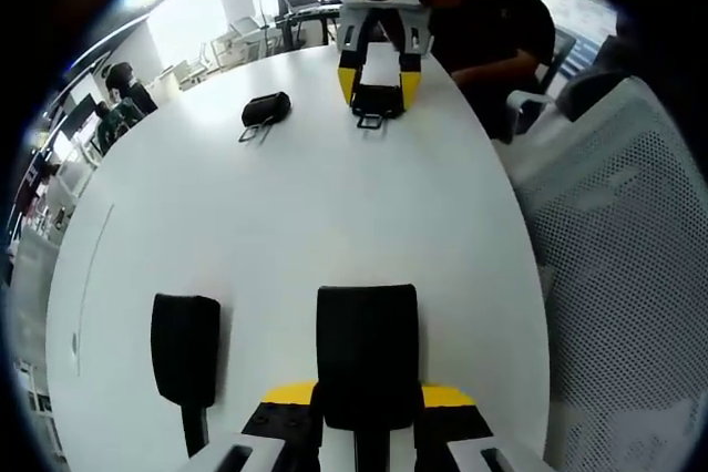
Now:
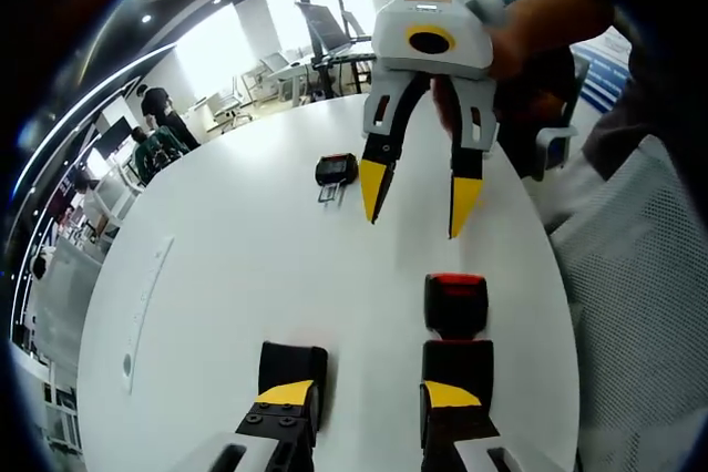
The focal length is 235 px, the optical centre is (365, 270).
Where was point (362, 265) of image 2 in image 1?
[272, 200]
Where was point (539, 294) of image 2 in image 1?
[494, 237]
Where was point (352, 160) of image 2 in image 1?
[283, 97]
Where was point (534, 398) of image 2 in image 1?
[489, 373]
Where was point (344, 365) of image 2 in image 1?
[240, 317]
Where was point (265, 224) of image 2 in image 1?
[189, 171]
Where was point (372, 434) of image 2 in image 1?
hidden
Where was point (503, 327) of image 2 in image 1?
[444, 274]
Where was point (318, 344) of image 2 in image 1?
[217, 292]
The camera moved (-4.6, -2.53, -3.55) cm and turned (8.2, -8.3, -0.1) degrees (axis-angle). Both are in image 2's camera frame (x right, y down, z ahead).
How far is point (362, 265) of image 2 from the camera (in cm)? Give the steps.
Same point in image 1: (272, 200)
Lens distortion: too large to triangulate
Depth ≈ 22.2 cm
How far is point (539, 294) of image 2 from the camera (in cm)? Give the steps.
Same point in image 1: (494, 237)
Lens distortion: too large to triangulate
Depth ≈ 17.4 cm
